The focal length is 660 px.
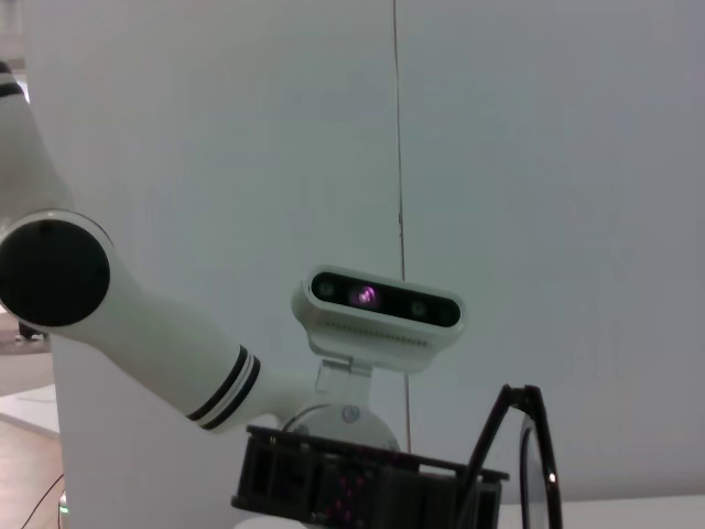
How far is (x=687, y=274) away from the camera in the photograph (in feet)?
2.52

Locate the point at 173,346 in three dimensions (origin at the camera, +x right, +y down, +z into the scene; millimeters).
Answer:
(-116, 50, 416)

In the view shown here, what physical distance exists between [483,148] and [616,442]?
1.243ft

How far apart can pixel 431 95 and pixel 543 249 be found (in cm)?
21.5

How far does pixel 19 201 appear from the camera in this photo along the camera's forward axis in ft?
1.29

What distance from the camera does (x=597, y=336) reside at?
2.539 ft

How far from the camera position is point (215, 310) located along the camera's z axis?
755 millimetres

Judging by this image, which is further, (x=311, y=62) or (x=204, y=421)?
(x=311, y=62)

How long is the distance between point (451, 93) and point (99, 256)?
0.46 m

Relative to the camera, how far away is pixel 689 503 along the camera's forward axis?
767mm

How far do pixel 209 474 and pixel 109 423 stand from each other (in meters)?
0.12

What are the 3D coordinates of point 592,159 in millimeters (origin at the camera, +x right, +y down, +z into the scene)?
(259, -119, 748)

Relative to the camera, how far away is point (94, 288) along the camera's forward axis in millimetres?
390

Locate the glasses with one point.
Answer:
(542, 464)

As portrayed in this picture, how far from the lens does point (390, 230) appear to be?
751mm

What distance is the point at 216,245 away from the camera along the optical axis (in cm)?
74.8
